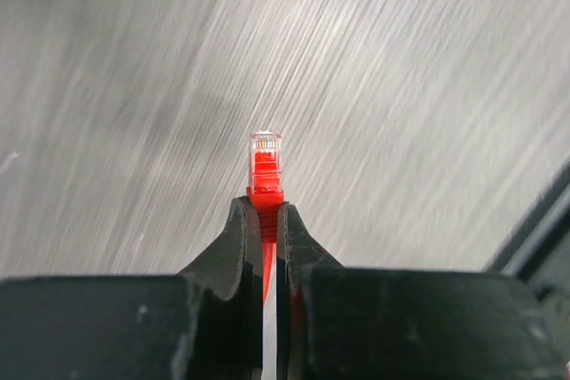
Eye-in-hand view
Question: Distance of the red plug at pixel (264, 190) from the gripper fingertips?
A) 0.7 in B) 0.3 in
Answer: A

